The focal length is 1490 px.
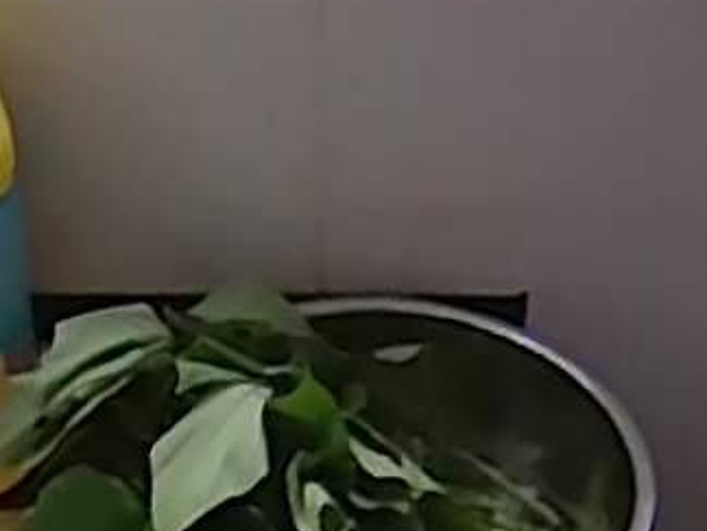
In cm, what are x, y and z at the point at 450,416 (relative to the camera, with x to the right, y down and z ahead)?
(4.9, 7.7, 77.9)

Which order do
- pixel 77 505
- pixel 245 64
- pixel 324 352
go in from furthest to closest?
1. pixel 245 64
2. pixel 324 352
3. pixel 77 505

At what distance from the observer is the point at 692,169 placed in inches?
32.66

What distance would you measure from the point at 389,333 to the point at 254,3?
18.9 centimetres

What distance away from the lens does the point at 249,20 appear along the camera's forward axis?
0.809 m

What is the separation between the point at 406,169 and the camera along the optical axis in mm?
927

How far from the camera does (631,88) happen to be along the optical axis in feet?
2.836

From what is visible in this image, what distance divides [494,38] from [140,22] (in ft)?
0.632

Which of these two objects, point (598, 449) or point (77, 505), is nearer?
point (77, 505)

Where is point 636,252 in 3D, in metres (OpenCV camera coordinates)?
(0.155, -0.008, 0.855)

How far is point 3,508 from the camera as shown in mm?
779

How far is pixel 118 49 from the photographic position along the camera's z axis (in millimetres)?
836

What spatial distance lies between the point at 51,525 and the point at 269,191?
37.4 centimetres

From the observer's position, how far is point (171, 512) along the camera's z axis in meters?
0.595

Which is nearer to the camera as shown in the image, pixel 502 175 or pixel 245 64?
pixel 245 64

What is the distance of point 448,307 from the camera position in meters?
0.807

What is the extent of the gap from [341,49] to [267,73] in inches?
1.94

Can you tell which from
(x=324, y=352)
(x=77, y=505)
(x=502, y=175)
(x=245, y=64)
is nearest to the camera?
(x=77, y=505)

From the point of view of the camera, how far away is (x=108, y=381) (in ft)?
2.159

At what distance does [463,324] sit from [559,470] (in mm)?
91

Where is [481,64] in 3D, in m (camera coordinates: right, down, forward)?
(0.070, -0.111, 0.836)

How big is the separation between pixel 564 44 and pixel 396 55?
9.0 cm
